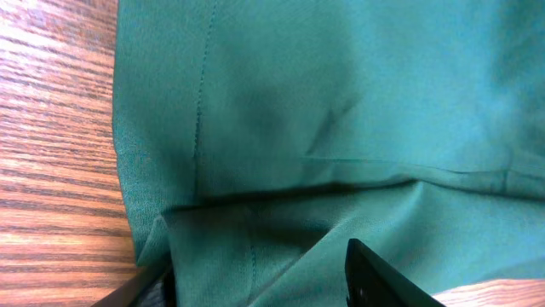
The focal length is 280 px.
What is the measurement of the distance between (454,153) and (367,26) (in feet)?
0.315

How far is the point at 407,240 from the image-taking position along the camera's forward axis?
0.488 feet

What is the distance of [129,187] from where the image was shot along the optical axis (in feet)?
0.285

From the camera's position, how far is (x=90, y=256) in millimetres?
94

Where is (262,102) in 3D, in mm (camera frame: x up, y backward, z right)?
(18, -95, -3)

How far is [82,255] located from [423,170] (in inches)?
6.09

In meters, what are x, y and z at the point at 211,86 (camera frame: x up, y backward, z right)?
(0.021, -0.086, -0.019)

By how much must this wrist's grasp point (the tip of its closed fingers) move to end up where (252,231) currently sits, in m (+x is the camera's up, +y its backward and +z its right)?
(0.006, -0.004, -0.006)

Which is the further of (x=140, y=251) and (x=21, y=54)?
(x=140, y=251)

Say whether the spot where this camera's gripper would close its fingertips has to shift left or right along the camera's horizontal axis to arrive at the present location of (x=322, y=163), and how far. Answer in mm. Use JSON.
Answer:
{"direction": "right", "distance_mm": 21}

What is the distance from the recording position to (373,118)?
4.53 inches

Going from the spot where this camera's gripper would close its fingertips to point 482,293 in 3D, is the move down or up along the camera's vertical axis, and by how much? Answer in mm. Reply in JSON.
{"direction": "down", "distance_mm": 119}

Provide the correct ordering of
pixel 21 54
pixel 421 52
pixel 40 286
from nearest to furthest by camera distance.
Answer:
1. pixel 21 54
2. pixel 40 286
3. pixel 421 52

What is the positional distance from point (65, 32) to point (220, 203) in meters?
0.068

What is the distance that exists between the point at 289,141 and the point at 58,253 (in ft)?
0.282

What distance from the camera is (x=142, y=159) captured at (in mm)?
85

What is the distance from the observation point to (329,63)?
9.8cm

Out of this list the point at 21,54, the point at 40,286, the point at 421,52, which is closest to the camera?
the point at 21,54

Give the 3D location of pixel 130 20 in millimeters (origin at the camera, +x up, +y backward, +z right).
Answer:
(35, -72, -38)

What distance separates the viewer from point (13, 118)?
0.232 feet

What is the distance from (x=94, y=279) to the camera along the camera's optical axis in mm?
98

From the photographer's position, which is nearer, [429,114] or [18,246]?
[18,246]

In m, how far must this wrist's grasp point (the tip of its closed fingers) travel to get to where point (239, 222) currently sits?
0.015

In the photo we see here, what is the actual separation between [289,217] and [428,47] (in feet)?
0.297

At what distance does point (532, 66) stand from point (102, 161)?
0.205 meters

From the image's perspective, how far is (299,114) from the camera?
0.333 ft

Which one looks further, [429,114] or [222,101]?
[429,114]
